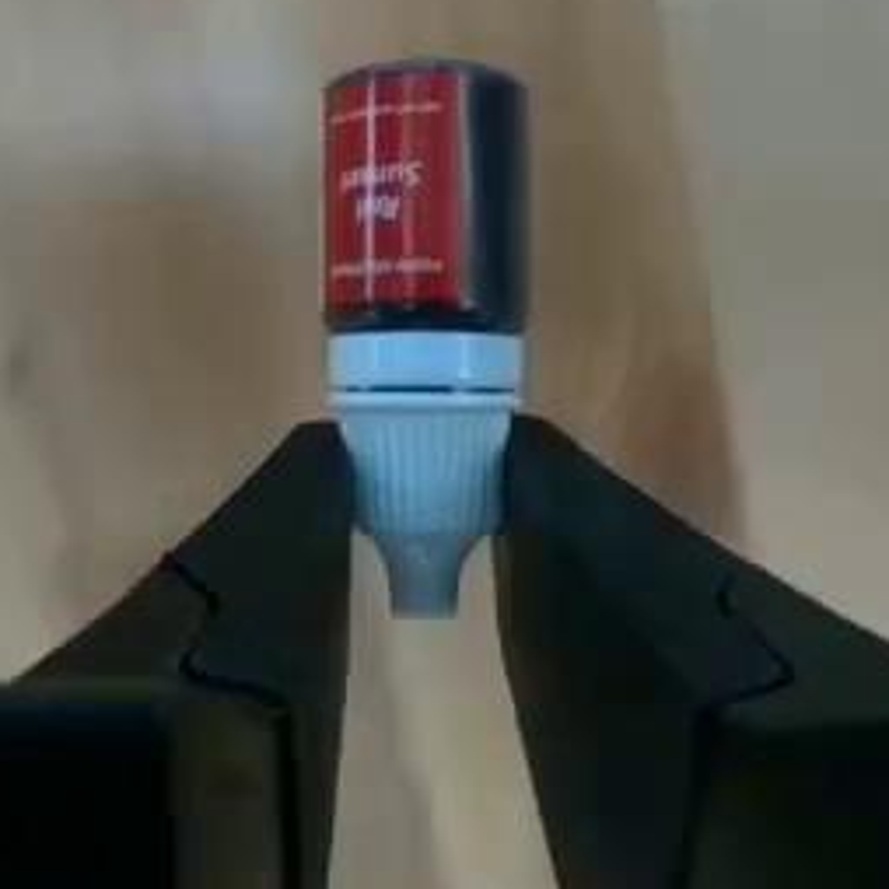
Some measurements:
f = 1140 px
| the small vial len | 5 cm |
